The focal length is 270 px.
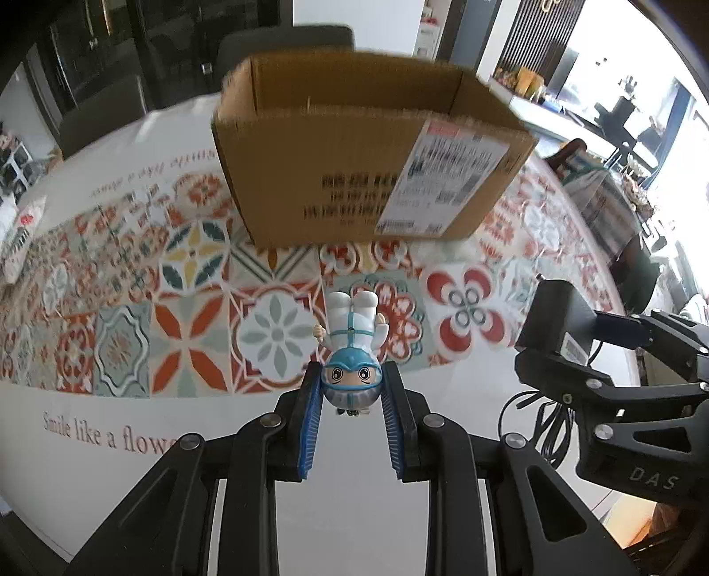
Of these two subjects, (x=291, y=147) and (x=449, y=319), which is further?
(x=449, y=319)

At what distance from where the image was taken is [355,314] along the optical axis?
0.11 m

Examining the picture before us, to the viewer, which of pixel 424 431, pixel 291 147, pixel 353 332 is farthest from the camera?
pixel 291 147

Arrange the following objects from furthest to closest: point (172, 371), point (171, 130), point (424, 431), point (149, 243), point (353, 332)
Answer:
point (171, 130) → point (149, 243) → point (172, 371) → point (353, 332) → point (424, 431)

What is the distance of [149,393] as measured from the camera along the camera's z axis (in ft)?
0.64

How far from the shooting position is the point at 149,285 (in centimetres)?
23.5

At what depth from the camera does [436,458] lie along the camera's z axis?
63mm

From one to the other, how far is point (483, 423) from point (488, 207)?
0.20 meters

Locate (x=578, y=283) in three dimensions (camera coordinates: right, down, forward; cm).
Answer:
(32.0, -2.5, 28.6)

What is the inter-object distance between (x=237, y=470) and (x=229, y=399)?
17.2 centimetres

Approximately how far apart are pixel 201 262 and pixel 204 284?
1.11 inches

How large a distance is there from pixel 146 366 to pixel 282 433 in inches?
8.71

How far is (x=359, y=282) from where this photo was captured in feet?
0.84

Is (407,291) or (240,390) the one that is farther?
(407,291)

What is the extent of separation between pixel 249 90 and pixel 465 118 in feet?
0.75

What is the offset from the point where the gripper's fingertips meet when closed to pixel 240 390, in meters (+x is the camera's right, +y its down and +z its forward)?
(-0.094, 0.040, 0.078)

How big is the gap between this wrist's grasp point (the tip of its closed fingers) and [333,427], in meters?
0.10

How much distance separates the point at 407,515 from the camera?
0.18m

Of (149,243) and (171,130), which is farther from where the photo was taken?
(171,130)

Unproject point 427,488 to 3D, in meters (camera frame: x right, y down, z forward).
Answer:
(0.065, 0.160, 0.188)

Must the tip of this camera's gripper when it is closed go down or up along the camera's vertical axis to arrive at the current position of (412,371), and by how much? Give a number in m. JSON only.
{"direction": "down", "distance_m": 0.026}

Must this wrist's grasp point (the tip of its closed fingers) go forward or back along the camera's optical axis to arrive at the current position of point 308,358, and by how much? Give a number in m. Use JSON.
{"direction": "forward", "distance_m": 0.094}

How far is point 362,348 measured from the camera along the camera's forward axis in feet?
0.36

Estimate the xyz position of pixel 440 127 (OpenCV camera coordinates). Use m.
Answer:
(0.057, -0.111, 0.142)

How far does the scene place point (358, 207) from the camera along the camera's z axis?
0.704 feet

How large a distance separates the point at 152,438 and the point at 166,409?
3.7 centimetres

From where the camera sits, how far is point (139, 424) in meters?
0.18
